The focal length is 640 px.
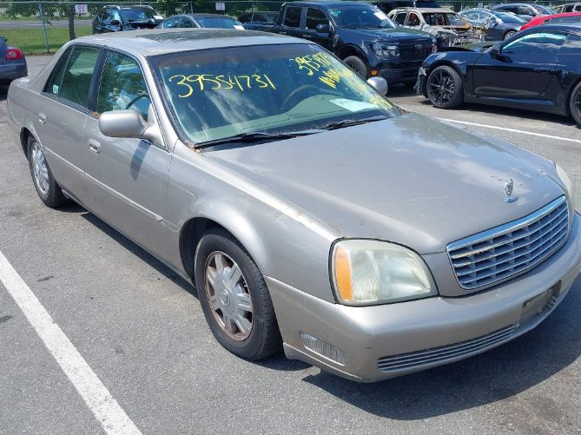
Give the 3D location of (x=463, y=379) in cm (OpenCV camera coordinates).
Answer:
(86, 81, 315)

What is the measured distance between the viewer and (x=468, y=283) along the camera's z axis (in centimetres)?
280

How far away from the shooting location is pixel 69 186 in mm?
5129

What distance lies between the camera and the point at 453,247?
2767 millimetres

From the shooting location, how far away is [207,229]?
3.46 m

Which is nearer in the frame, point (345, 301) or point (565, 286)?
point (345, 301)

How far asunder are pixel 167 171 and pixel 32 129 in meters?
2.57

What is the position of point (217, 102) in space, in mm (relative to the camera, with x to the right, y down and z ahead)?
(-443, -703, 3881)

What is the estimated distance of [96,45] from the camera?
4.79m

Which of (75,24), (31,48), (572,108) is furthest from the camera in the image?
(75,24)

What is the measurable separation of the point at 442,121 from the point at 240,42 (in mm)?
1514

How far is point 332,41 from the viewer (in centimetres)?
1295

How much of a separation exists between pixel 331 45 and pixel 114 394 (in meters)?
10.9

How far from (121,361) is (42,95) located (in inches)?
117

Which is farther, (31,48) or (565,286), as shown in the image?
(31,48)

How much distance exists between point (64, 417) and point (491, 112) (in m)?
9.06

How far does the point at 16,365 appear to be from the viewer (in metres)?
3.46

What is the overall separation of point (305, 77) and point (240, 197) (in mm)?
1460

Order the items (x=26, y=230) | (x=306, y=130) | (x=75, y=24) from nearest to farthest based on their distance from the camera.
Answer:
1. (x=306, y=130)
2. (x=26, y=230)
3. (x=75, y=24)

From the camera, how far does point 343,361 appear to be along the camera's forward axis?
2754mm

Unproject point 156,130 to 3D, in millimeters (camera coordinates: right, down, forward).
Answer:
(-789, -514, 3786)

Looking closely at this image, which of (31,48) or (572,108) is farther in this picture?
(31,48)

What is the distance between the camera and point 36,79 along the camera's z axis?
226 inches
